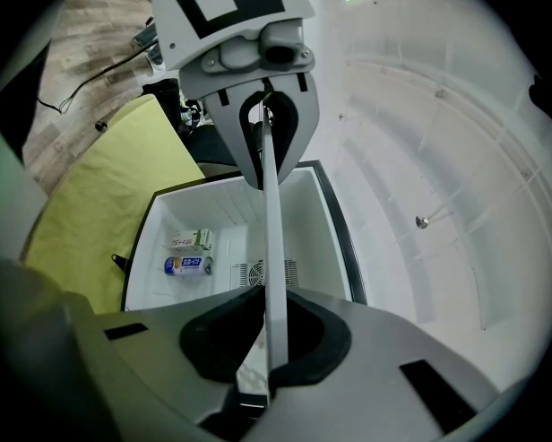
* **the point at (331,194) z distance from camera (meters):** 0.24
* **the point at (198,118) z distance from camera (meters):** 0.71
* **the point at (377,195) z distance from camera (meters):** 2.31
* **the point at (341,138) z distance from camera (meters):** 3.00
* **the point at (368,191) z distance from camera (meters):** 2.40
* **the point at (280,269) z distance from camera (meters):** 0.08
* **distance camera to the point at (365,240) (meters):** 2.02
